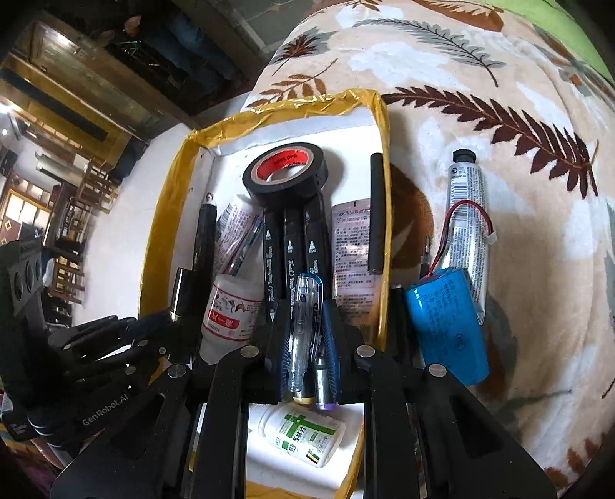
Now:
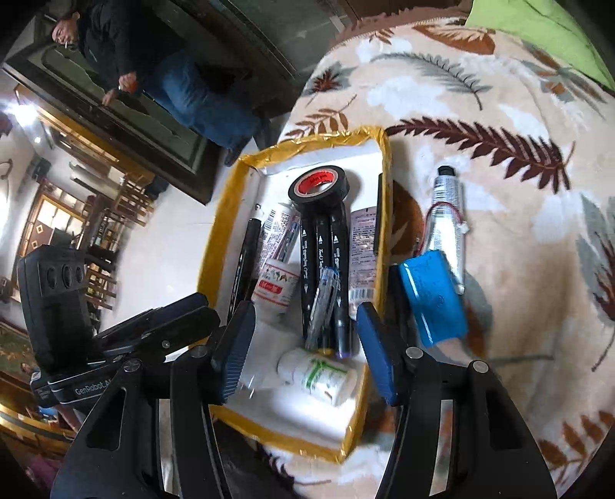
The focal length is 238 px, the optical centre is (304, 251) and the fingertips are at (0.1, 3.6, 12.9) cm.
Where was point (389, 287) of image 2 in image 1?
[390, 317]
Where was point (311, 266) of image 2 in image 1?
[278, 284]
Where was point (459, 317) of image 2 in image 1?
[481, 355]
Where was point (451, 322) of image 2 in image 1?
[471, 362]
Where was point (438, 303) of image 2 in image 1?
[458, 342]
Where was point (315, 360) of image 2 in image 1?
[291, 416]
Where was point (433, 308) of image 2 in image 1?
[451, 348]
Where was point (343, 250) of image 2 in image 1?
[323, 263]
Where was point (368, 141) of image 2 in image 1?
[356, 110]
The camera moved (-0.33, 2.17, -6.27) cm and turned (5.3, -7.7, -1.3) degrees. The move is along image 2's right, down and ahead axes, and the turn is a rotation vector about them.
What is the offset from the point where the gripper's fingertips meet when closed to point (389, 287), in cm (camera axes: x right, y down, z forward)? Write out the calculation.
Same point in image 1: (390, 317)
Lens distortion: small
With the camera's turn undone = (390, 317) rotated by (-5.3, 7.7, 1.3) degrees = (430, 349)
Shift in y = 349 - 287 = 62 px
Pixels from centre = 349 - 251 = 98 px
Depth = (focal length * move down - pixels from centre * move ahead) / shift = (238 * 2.17 - 98 * (-6.27)) / 62 = (516.46 - (-614.46)) / 62 = 1130.92 / 62 = 18.2 cm
Right of the camera: about 6.9 cm
Down from the camera: about 2.9 cm
From the fingertips = (right, down, depth) - fingertips = (6.9, 2.9, 18.2) - (0.1, 3.6, 12.9) = (6.8, -0.7, 5.3) cm
Between the fingers? no
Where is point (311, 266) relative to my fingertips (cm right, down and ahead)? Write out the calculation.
Same point in image 1: (278, 284)
Lens distortion: small
With the camera's turn undone = (278, 284) rotated by (-5.3, 7.7, 1.3) degrees = (309, 306)
Shift in y = 306 - 266 = 40 px
Pixels from centre = 306 - 251 = 55 px
Depth = (focal length * move down - pixels from centre * move ahead) / shift = (238 * 2.17 - 55 * (-6.27)) / 40 = (516.46 - (-344.85)) / 40 = 861.31 / 40 = 21.5 cm
Right of the camera = (x - centre x) * depth / focal length = (311 - 304) * 21.5 / 238 = 0.6 cm
Down from the camera = (y - centre y) * depth / focal length = (266 - 251) * 21.5 / 238 = 1.4 cm
From the fingertips = (right, down, depth) - fingertips = (0.6, 1.4, 21.5) - (0.1, 3.6, 12.9) = (0.5, -2.2, 8.6) cm
Between the fingers? no
